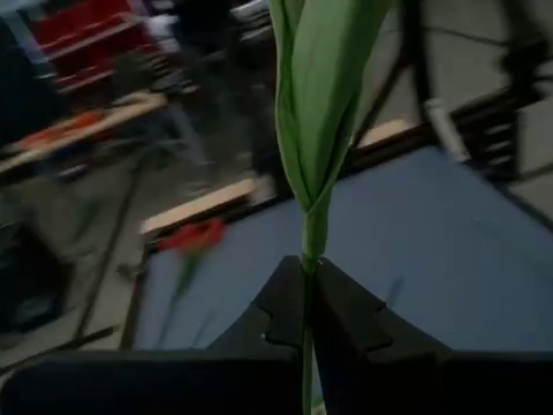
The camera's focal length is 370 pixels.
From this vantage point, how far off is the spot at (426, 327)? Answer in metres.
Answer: Around 0.506 m.
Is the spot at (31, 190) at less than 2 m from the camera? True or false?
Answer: False.
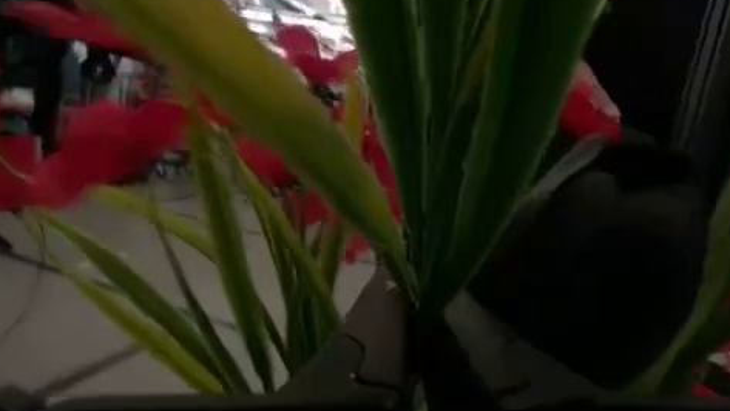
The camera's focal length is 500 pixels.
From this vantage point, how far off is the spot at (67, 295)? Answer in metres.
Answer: Around 2.661 m.
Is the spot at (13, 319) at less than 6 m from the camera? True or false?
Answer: True.
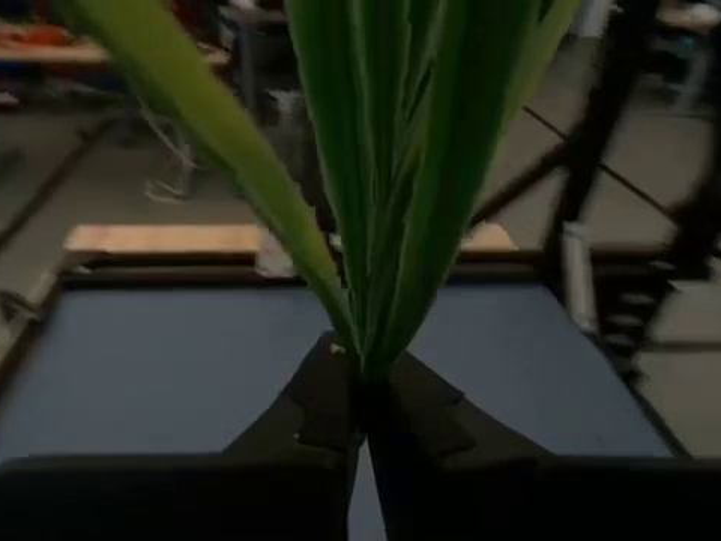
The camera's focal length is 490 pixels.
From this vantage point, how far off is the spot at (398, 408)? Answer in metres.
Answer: Around 0.076 m.
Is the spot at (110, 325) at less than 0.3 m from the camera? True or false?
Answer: False.
